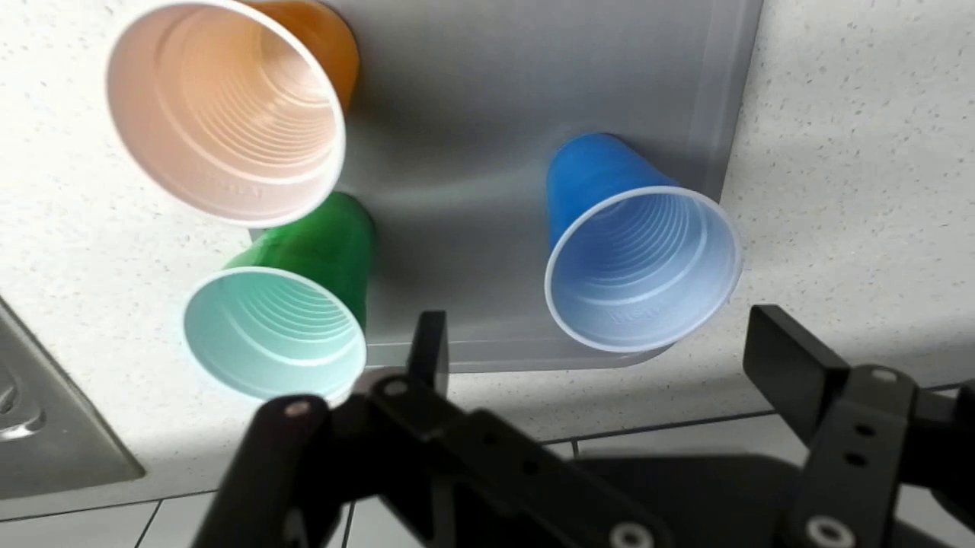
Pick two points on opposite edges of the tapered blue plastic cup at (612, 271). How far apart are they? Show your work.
Real span ≈ 9.0 cm
Edges: (571, 335), (672, 180)
Span in the image = √((672 − 571)² + (335 − 180)²) = 185 px
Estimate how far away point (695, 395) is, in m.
0.479
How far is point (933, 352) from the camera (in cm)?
45.6
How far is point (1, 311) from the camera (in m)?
0.416
